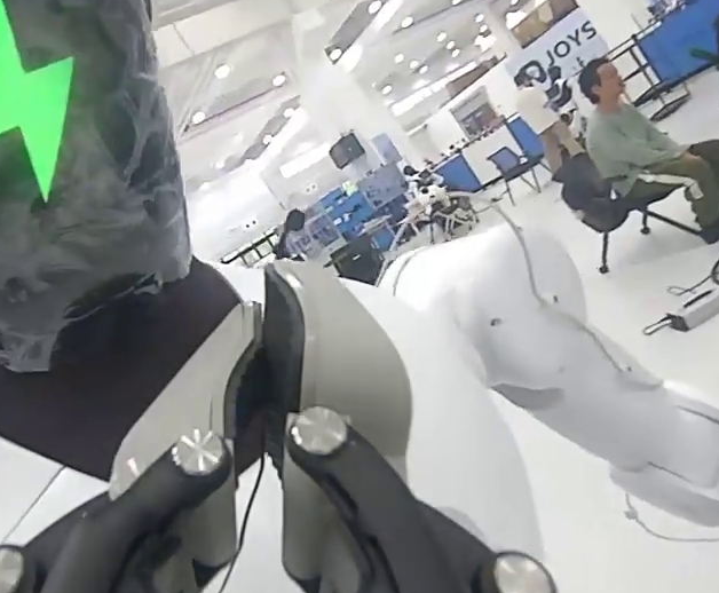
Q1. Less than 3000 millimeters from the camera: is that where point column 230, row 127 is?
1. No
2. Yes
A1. 1. No

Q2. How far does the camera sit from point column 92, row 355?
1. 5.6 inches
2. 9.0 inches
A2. 2. 9.0 inches

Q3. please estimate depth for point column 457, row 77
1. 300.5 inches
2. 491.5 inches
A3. 1. 300.5 inches

